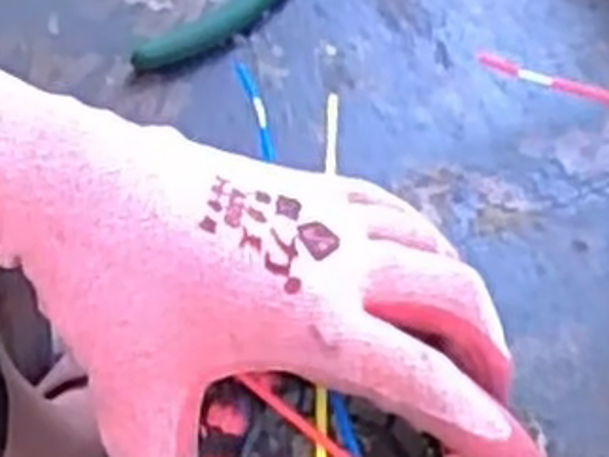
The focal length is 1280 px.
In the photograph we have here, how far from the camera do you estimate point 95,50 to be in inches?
18.68

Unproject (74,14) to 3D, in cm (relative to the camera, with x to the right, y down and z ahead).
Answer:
(-8.9, -8.3, 48.5)

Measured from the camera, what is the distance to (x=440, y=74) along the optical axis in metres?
0.49

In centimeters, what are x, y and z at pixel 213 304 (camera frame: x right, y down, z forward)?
(-2.4, 2.0, 33.2)

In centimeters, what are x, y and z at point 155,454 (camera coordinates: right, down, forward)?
(-4.0, 6.0, 34.1)

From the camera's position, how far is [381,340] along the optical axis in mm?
343

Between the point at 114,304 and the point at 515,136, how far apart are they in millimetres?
201

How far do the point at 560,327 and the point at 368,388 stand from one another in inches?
4.48

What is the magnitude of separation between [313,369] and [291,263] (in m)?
0.03

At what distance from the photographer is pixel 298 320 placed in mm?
334

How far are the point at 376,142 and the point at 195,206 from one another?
144mm

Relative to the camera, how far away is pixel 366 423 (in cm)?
39.8

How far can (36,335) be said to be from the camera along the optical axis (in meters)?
0.77

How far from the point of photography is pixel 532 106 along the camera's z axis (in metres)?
0.49

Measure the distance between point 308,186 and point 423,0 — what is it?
0.16 m

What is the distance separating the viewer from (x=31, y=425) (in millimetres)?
708

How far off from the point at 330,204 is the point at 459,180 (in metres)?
0.10

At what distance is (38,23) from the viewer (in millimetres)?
483
